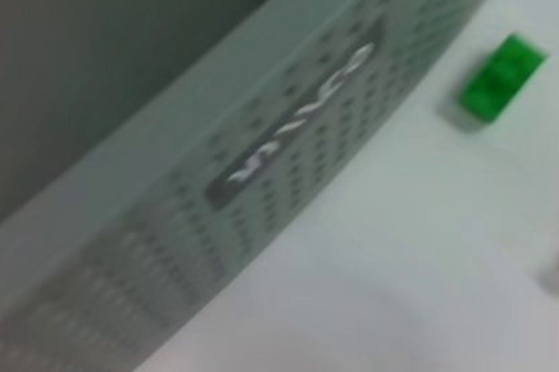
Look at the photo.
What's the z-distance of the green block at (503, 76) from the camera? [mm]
298 millimetres.
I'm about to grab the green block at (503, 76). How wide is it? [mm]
16 millimetres.
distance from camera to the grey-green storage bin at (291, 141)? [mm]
197 millimetres.
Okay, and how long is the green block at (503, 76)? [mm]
34 millimetres.
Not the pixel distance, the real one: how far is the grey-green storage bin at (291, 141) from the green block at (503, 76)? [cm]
12.6 centimetres.
